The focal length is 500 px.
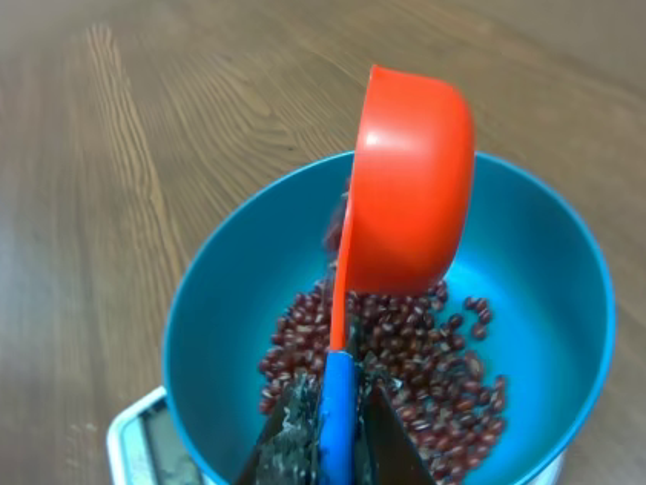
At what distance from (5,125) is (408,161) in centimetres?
66.2

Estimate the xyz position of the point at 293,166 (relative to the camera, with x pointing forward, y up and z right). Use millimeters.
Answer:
(422, 64, -24)

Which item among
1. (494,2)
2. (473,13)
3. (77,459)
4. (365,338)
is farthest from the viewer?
(473,13)

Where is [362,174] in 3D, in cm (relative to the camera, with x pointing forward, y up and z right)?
(11.3, 1.6, 0.9)

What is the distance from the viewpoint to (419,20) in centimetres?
54.8

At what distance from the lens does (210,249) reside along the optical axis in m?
0.23

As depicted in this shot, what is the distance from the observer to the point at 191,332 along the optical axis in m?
0.21

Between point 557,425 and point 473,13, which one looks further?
point 473,13

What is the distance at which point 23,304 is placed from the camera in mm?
390

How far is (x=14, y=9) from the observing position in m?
0.76

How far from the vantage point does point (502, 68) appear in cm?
44.5

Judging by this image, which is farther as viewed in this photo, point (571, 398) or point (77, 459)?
point (77, 459)

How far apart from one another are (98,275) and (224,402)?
0.750 feet

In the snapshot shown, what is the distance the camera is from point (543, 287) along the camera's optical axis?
210mm

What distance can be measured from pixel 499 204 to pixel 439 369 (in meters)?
0.08

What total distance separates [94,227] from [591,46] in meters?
0.45

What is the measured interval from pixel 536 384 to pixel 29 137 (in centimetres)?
59.5

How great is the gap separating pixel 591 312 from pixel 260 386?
142 millimetres

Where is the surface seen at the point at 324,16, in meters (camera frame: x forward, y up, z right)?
(0.613, 0.282, 0.002)

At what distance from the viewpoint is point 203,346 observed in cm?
21.5

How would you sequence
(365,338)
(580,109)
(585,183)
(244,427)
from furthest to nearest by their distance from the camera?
1. (580,109)
2. (585,183)
3. (365,338)
4. (244,427)

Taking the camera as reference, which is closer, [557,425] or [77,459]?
[557,425]

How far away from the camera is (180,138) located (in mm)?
496
